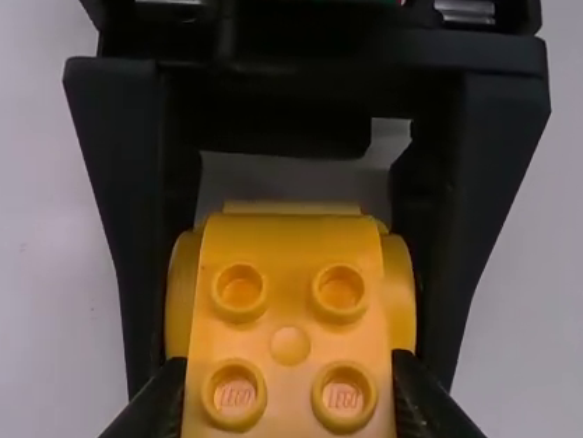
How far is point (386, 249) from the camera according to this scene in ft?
0.36

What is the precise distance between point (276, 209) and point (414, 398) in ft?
0.17

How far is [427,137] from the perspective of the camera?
127mm

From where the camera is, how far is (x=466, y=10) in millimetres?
118

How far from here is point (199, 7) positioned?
0.351ft

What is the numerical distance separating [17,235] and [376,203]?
108 millimetres

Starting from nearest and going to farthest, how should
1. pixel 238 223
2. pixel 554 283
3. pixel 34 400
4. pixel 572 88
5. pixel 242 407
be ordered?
1. pixel 242 407
2. pixel 238 223
3. pixel 34 400
4. pixel 554 283
5. pixel 572 88

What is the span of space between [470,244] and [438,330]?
0.02 metres

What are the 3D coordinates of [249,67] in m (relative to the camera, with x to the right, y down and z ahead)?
(-0.008, -0.030, 0.107)

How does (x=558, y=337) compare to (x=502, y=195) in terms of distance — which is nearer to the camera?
(x=502, y=195)

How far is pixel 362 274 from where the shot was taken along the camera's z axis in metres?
0.09

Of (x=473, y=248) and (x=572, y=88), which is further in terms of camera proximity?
(x=572, y=88)

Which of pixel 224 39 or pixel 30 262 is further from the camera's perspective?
pixel 30 262

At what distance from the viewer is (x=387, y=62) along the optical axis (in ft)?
0.35

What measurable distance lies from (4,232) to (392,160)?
121 millimetres

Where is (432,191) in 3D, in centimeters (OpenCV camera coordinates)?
(3.1, -0.6, 12.0)

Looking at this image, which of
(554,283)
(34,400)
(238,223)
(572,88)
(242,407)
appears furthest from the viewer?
(572,88)

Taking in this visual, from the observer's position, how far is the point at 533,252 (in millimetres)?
163

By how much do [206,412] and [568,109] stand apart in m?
0.17

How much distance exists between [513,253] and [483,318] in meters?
0.02

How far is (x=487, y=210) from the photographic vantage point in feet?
0.36

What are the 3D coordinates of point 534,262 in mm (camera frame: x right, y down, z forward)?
(72, 13, 161)

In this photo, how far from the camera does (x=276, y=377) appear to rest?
0.283 ft
